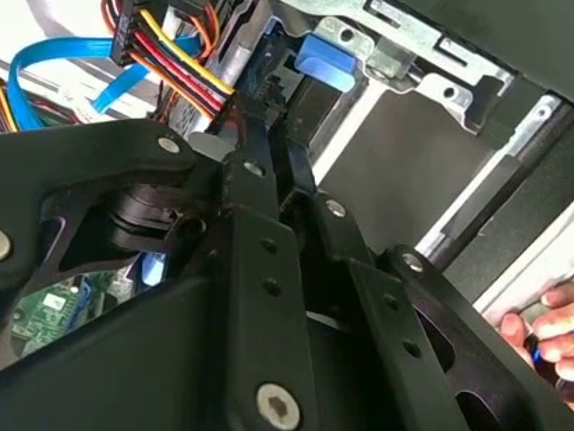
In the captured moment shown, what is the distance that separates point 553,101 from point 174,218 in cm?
11.2

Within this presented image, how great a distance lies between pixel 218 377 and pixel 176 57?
4.29 inches

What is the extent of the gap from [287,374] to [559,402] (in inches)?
2.30

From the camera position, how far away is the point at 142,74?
24.2 cm

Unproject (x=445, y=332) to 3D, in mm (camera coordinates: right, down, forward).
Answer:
(31, 23, 116)

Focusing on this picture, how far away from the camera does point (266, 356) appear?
0.073 meters

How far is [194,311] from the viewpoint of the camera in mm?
84

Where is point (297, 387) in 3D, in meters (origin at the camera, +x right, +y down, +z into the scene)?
(0.001, 0.021, 0.072)

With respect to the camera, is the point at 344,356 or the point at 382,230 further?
the point at 382,230

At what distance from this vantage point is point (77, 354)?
6.7cm

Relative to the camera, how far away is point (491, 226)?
0.573ft

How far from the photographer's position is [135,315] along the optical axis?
0.077 metres

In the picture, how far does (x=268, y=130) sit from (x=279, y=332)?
0.087 metres

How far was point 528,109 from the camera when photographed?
0.158 metres

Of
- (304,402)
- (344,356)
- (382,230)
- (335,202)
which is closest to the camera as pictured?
(304,402)

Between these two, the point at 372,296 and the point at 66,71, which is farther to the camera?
the point at 66,71

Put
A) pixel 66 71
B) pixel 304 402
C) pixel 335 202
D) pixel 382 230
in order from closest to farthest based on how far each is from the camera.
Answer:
pixel 304 402
pixel 335 202
pixel 382 230
pixel 66 71

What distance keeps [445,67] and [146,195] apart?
89 mm

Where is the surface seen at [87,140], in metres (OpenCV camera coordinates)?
(-0.037, -0.014, 0.098)

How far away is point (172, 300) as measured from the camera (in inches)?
3.27

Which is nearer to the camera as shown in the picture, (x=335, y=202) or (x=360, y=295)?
(x=360, y=295)

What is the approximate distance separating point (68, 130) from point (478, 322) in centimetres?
8.9

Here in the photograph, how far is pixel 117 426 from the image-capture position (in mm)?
63
